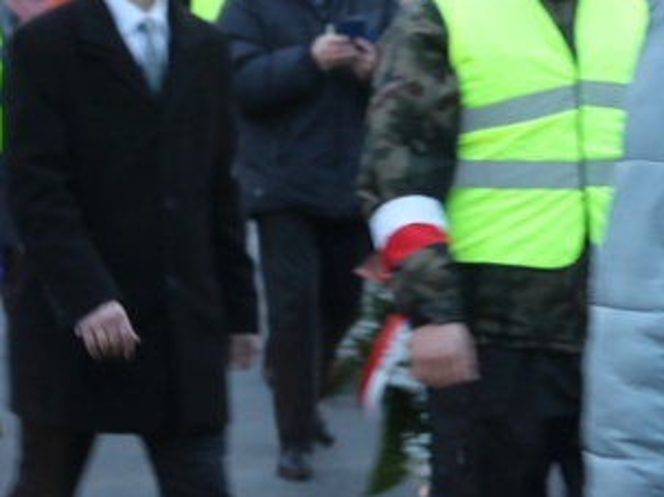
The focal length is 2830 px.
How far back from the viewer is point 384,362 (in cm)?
678

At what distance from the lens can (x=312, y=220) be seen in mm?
10549

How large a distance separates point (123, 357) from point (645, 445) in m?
2.86

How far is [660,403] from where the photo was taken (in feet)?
12.4

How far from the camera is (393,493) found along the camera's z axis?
10253 millimetres

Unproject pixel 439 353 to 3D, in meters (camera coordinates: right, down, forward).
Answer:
(0.22, 0.21, 5.68)

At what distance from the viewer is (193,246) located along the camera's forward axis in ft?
22.0

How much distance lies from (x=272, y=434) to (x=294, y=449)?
1100 mm

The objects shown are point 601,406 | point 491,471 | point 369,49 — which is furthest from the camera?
point 369,49

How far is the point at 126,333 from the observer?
646 centimetres

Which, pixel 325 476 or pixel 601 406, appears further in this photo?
pixel 325 476

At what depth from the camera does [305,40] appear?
1050 cm

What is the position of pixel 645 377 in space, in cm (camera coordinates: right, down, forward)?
(42, 17, 380)

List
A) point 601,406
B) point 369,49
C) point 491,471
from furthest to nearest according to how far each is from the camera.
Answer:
point 369,49 > point 491,471 > point 601,406

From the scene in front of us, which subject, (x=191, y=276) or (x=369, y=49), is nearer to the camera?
(x=191, y=276)

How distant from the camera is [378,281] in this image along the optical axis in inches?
278

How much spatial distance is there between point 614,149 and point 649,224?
6.85ft

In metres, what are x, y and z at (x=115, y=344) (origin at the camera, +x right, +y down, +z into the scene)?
(-0.49, 0.22, 6.45)

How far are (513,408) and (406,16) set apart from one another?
2.87 feet

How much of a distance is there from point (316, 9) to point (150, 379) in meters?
4.20

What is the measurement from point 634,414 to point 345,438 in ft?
25.5

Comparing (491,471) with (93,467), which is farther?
(93,467)

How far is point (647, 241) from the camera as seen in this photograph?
3843mm
